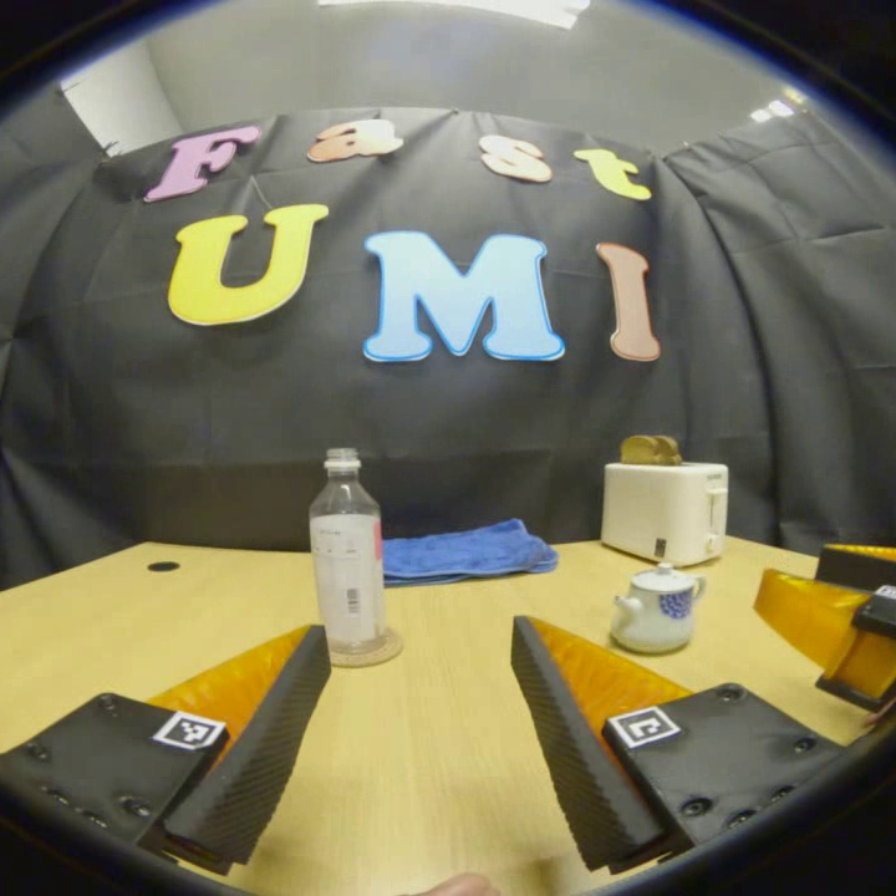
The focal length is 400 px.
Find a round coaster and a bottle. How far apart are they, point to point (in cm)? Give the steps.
Round coaster: at (367, 658), depth ≈ 33.3 cm
Bottle: at (347, 561), depth ≈ 33.9 cm
Offset across the image ≈ 11.4 cm
Depth offset = 33.9 - 33.3 = 0.6 cm
Distance = sqrt(offset across the image^2 + depth offset^2) = sqrt(11.4^2 + 0.6^2) = 11.4 cm
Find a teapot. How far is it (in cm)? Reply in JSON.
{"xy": [657, 609], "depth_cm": 27.6}
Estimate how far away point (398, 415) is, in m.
0.723
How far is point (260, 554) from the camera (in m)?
0.710
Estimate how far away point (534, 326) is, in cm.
74.4
